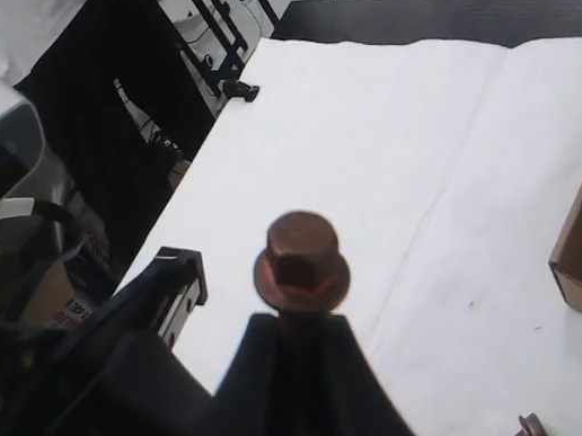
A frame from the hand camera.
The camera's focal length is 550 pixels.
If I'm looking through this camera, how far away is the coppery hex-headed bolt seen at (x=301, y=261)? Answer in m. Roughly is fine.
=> The camera is separated from the coppery hex-headed bolt seen at (x=301, y=261) by 0.09m.
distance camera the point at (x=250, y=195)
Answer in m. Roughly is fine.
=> The point at (x=250, y=195) has a depth from the camera of 0.60m.
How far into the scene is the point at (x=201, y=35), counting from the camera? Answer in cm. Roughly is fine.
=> In this image, the depth of the point at (x=201, y=35) is roughly 226cm.
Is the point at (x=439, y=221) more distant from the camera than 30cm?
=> Yes
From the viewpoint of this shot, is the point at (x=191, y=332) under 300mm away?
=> No
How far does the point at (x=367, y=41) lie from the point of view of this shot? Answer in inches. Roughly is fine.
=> The estimated depth of the point at (x=367, y=41) from the camera is 25in.
